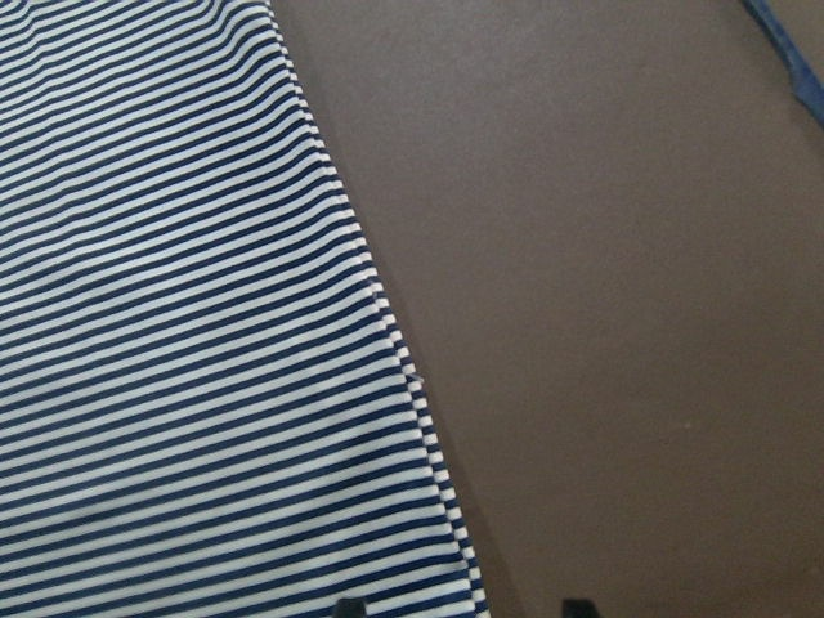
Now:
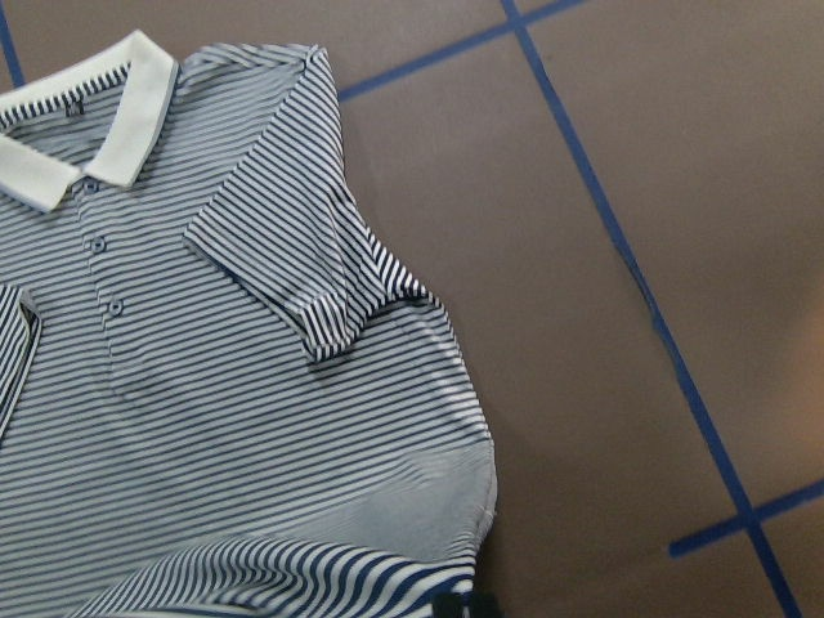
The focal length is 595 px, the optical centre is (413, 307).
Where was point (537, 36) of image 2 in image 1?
out of view
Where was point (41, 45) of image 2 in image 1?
out of view
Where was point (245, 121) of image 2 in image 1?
out of view
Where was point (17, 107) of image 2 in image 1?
out of view
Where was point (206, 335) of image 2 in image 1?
out of view
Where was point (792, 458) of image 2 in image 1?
out of view
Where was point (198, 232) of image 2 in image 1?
out of view
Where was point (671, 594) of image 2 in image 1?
out of view
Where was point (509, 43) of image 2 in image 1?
out of view
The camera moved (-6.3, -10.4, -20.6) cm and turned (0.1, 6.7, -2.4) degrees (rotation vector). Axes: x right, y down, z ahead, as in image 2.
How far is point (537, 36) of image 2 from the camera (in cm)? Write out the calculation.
Same point in image 1: out of view, so can't triangulate
Depth by eye ≈ 47.9 cm
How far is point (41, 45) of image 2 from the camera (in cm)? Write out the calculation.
Same point in image 1: out of view, so can't triangulate
Depth by eye ≈ 50.2 cm
